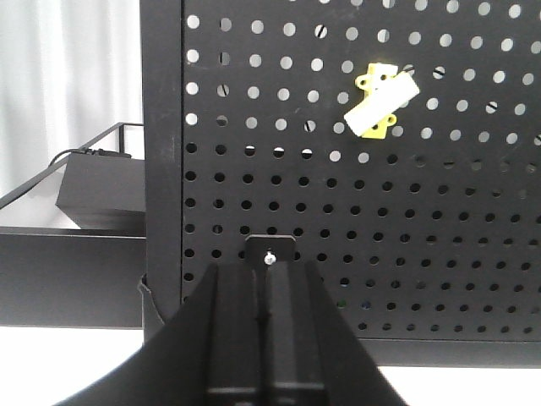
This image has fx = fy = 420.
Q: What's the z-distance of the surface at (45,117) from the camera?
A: Depth: 36.6 inches.
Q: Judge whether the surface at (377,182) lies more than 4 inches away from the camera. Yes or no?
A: yes
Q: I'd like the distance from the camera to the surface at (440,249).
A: Depth: 9.8 inches.
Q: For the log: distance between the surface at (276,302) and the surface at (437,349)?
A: Estimated: 9.0 inches.
